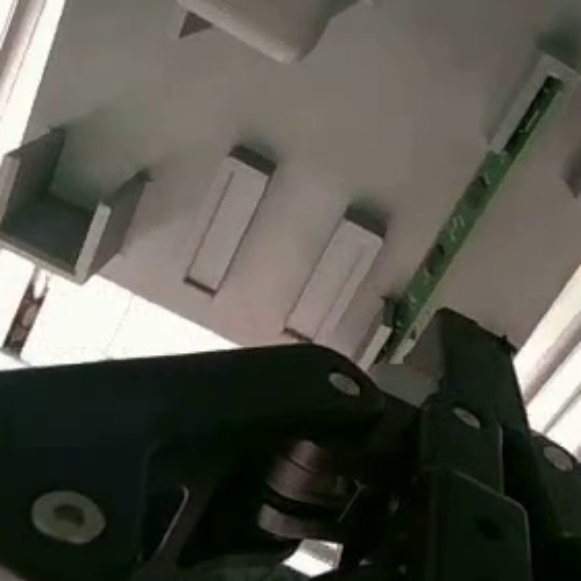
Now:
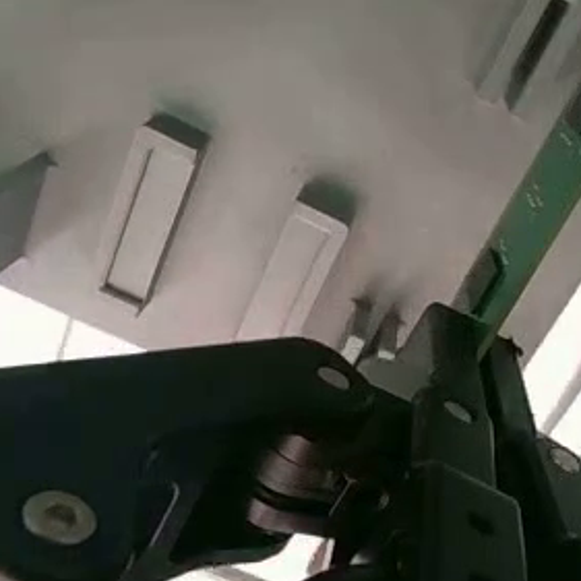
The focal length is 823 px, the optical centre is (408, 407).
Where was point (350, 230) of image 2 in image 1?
[383, 242]
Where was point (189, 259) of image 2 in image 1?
[250, 259]
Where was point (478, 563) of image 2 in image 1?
on the gripper
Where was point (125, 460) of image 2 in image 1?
on the gripper
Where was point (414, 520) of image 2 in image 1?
on the gripper
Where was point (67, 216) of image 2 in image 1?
[156, 218]
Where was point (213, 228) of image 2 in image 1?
[273, 236]
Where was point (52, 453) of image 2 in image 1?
on the gripper
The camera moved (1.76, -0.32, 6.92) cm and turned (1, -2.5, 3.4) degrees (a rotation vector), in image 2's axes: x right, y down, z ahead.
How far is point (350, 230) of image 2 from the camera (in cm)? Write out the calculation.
Match in image 1: (383, 242)
Lens distortion: small
Without the rotation = (383, 242) rotated by (-1, 2.5, -3.4) degrees = (410, 258)
Shift in x = 410 - 350 = 60 px
Pixels from centre = 410 - 408 = 2 px
Depth = (focal length * move right - pixels from centre * move ahead) / shift = (823 * 1.76 - 2 * 6.92) / 60 = (1448.48 - 13.84) / 60 = 1434.64 / 60 = 23.9 cm
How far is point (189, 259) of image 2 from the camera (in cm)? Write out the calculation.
Match in image 1: (250, 259)
Lens distortion: small
Without the rotation = (250, 259) rotated by (-1, 2.5, -3.4) degrees = (279, 283)
Shift in x = 279 - 189 = 90 px
Pixels from centre = 279 - 408 = -129 px
Depth = (focal length * move right - pixels from centre * move ahead) / shift = (823 * 1.76 - (-129) * 6.92) / 90 = (1448.48 - (-892.68)) / 90 = 2341.16 / 90 = 26.0 cm
